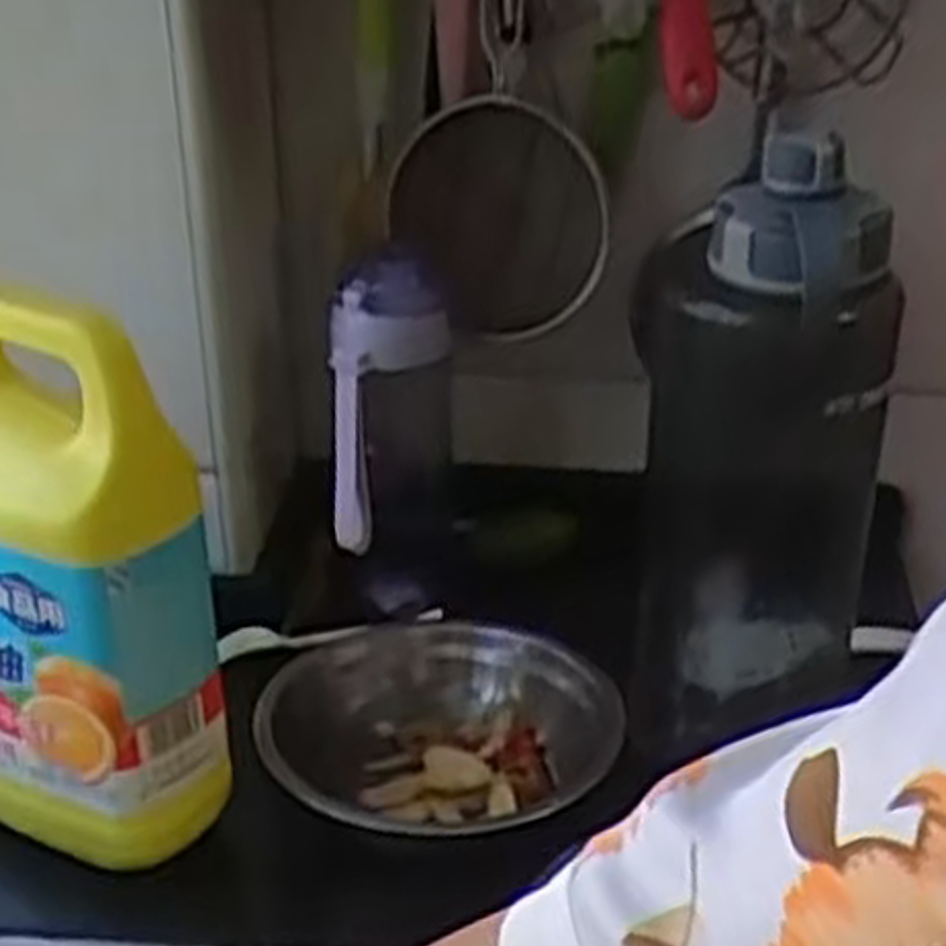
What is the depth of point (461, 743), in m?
0.75
